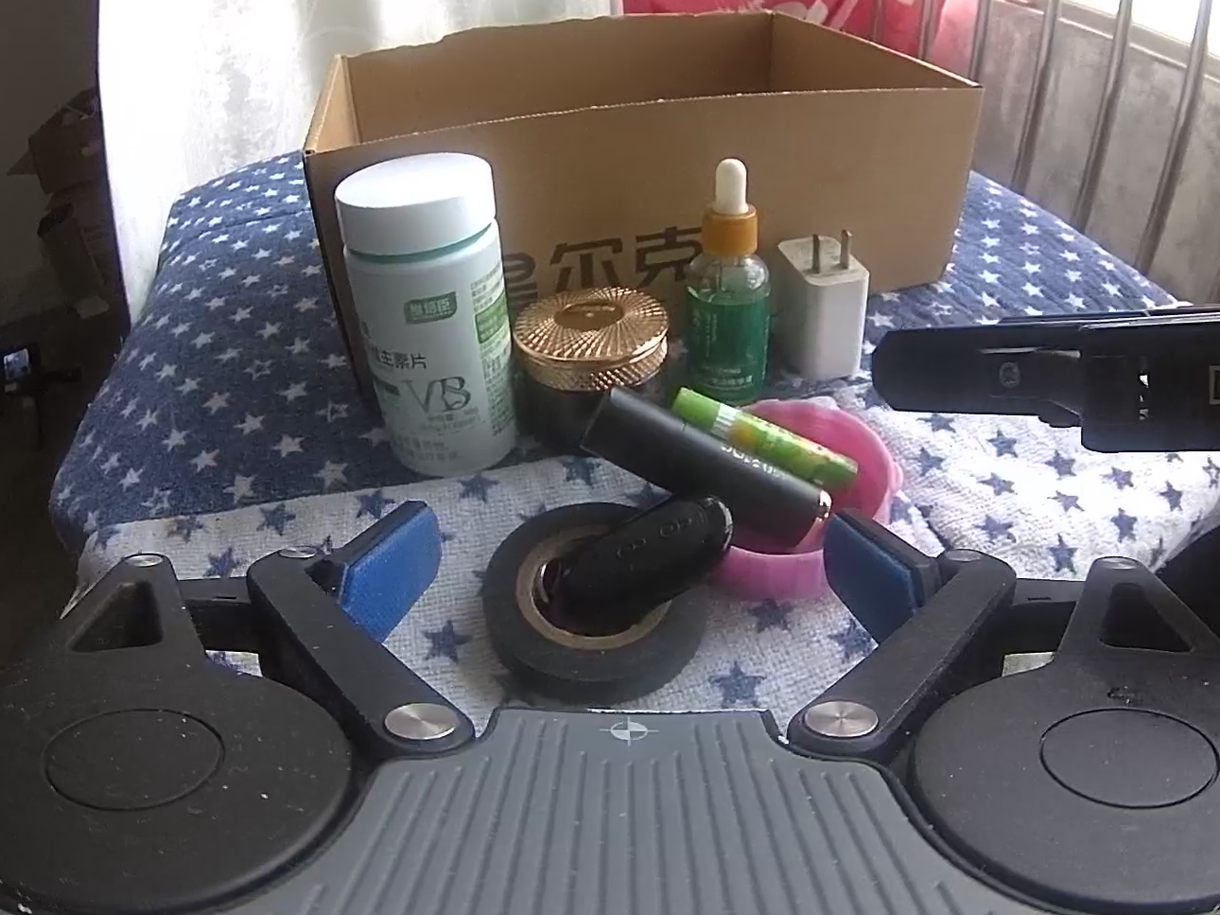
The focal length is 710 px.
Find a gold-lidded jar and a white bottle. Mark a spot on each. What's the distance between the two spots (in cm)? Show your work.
Gold-lidded jar: at (580, 343), depth ≈ 23.6 cm
White bottle: at (417, 219), depth ≈ 19.1 cm
Difference in the image plane ≈ 5.5 cm
Depth difference = 23.6 - 19.1 = 4.5 cm
Total distance = √(difference in the image plane² + depth difference²) = √(5.5² + 4.5²) = 7.1 cm
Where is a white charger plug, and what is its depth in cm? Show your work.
Pixel: (821, 283)
Edge pixels: (820, 236), (820, 378)
Size in pixels = 378 - 236 = 142 px
Physical size ≈ 5.8 cm
Distance from the camera = focal length · physical size / size in pixels = 710 · 5.8 / 142 = 29.0 cm
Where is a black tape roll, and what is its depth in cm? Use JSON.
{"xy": [595, 671], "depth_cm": 16.3}
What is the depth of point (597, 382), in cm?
23.2
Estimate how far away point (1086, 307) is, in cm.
34.0
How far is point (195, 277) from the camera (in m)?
0.369
